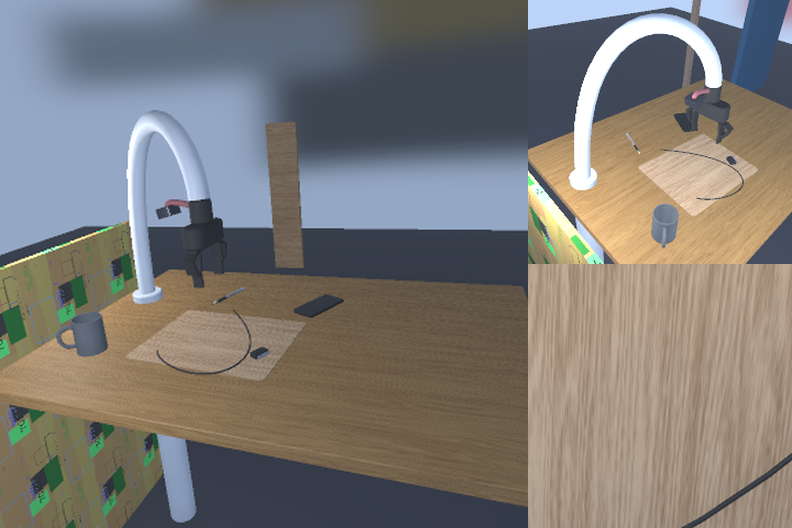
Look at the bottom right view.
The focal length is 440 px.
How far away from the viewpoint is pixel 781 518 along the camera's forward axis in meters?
0.328

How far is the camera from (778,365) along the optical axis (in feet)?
1.025

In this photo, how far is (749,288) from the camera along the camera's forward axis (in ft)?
0.995

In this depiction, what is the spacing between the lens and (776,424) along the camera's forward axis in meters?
0.318

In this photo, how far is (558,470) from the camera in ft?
0.989

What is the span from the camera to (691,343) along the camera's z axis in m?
0.303

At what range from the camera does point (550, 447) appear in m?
0.298
